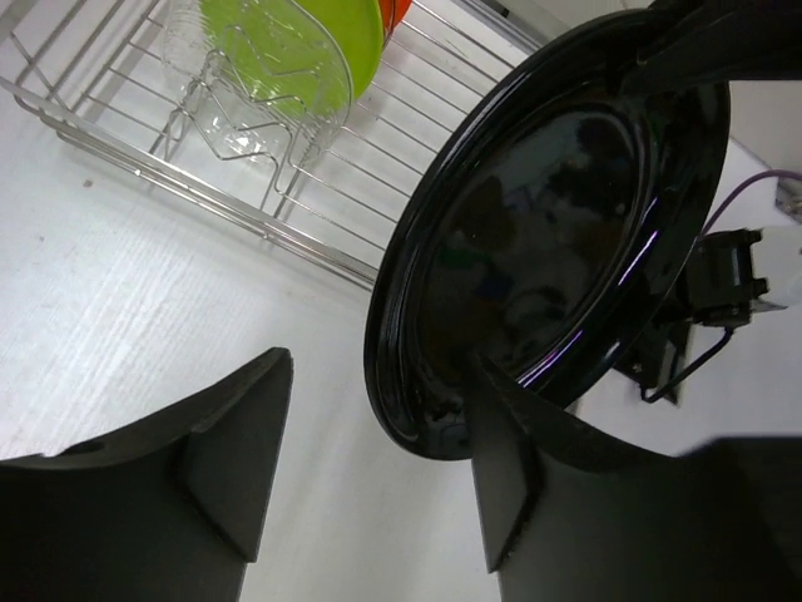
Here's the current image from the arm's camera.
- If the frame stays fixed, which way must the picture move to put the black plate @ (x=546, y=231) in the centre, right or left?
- left
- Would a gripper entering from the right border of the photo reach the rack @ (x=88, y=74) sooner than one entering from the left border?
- no
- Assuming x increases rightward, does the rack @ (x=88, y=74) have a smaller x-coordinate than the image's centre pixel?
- yes
